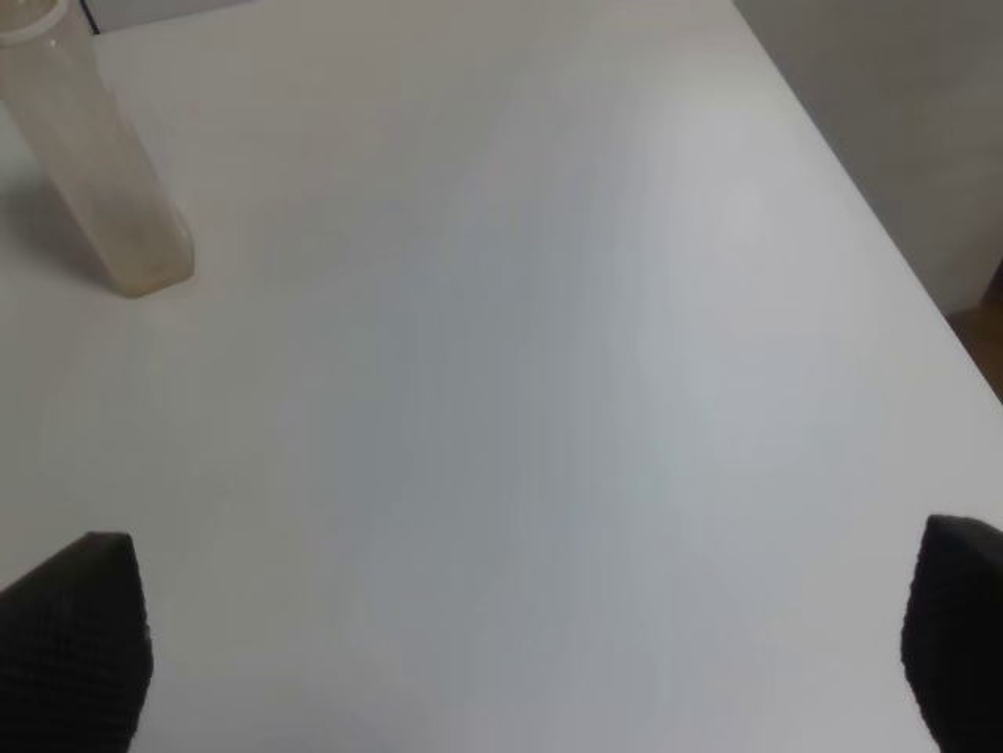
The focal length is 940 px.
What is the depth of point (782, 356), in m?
0.423
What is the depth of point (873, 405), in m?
0.403
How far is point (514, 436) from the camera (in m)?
0.408
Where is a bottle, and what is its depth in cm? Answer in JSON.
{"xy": [94, 174], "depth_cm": 43.3}
